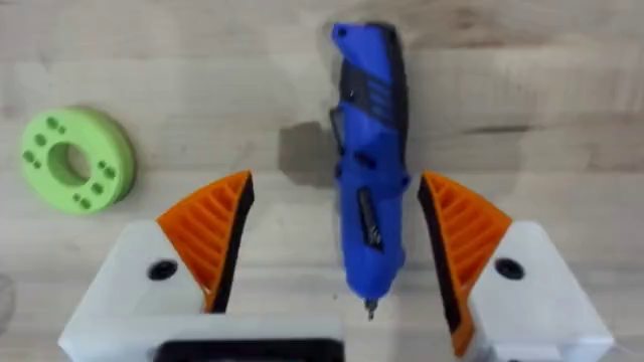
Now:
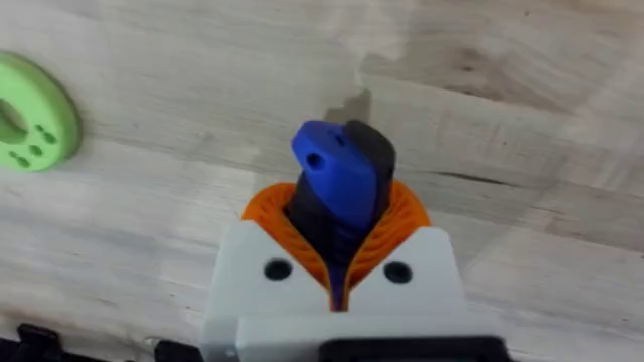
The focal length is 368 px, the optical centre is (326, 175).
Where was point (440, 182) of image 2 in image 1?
[470, 141]
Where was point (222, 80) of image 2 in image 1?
[256, 88]
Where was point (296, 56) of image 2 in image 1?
[316, 51]
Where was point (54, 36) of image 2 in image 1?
[113, 82]
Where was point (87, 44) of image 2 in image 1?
[140, 83]
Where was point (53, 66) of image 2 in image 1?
[112, 110]
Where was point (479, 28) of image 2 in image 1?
out of view
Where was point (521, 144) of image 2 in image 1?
[534, 84]
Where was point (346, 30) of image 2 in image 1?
[355, 18]
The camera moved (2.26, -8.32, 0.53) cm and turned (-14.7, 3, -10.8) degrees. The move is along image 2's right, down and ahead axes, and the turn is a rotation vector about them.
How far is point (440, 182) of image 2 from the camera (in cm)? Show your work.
Match in image 1: (470, 141)
Lens distortion: small
Without the rotation = (470, 141) rotated by (14.7, -3, 10.8) degrees = (468, 71)
Shift in y = 71 - 182 = -111 px
Pixels from centre = 71 - 175 = -104 px
Depth = (focal length * move down - pixels from centre * move ahead) / shift = (368 * (-8.32) - (-104) * 0.53) / (-111) = (-3061.76 - (-55.12)) / (-111) = -3006.64 / (-111) = 27.1 cm
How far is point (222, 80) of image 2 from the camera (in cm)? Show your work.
Match in image 1: (256, 88)
Lens distortion: small
Without the rotation = (256, 88) rotated by (14.7, -3, 10.8) degrees = (256, -37)
Shift in y = -37 - 80 = -117 px
Pixels from centre = -37 - 175 = -212 px
Depth = (focal length * move down - pixels from centre * move ahead) / shift = (368 * (-8.32) - (-212) * 0.53) / (-117) = (-3061.76 - (-112.36)) / (-117) = -2949.4 / (-117) = 25.2 cm
